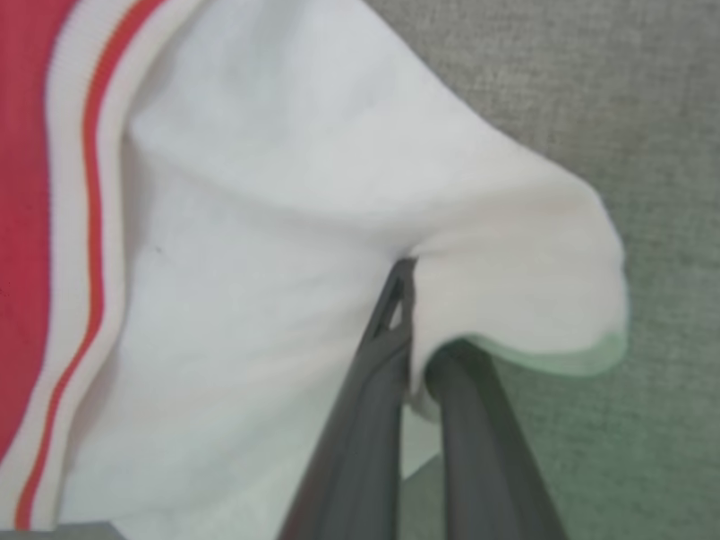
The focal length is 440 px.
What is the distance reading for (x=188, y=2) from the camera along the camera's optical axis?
0.300 feet

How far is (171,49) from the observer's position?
0.095m

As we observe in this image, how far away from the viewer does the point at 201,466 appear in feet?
0.366

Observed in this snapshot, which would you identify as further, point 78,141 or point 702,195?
point 78,141

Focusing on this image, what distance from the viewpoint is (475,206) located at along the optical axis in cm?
8.7

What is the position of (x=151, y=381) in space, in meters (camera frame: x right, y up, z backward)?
(-0.049, -0.027, -0.112)

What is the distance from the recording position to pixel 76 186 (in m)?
0.108

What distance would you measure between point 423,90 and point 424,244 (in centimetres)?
3.2

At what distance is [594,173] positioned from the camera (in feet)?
0.269

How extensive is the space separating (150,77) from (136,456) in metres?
0.090

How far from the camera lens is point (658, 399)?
0.282 feet

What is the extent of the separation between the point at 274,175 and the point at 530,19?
0.062m

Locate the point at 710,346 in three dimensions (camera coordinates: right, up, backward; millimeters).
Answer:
(72, -16, -82)

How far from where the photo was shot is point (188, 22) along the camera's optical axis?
0.093m

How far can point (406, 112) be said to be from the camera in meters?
0.090

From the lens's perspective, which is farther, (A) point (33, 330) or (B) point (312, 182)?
(A) point (33, 330)

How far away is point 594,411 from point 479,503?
49 millimetres

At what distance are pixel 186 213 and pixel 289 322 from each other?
0.112 ft

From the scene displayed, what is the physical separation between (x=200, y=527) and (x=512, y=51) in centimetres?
13.3

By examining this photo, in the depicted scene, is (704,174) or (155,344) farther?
(155,344)

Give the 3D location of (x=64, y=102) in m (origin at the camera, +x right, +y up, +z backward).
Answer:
(-0.067, 0.038, -0.104)
